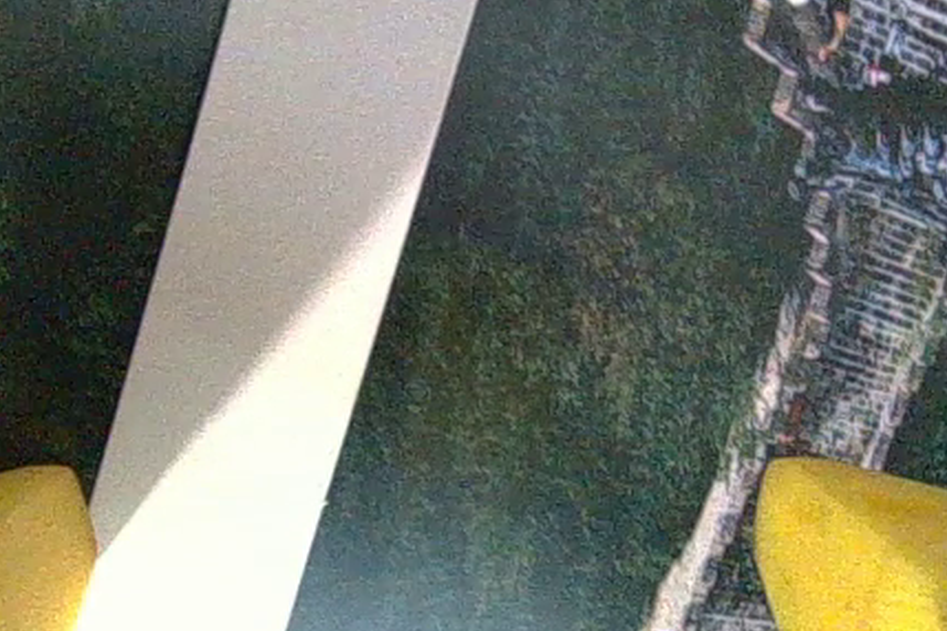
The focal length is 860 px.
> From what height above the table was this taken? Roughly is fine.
approximately 99 mm
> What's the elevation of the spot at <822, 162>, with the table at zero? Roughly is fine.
approximately 0 mm
